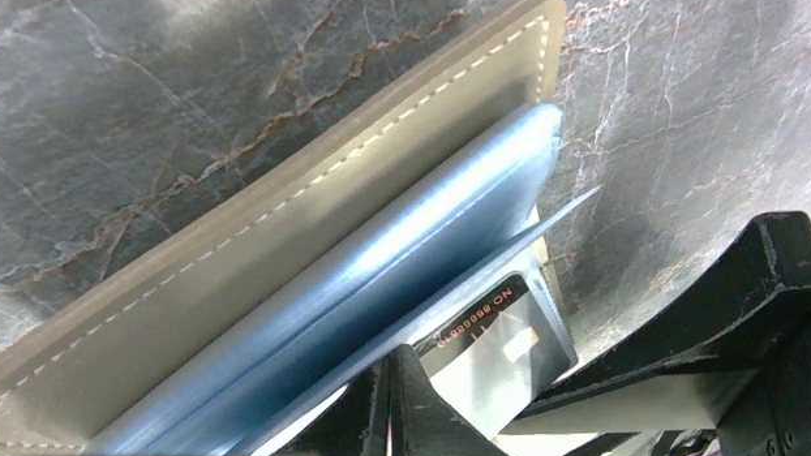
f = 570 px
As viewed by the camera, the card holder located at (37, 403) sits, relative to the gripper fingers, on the left.
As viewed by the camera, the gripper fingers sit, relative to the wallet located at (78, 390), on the right.
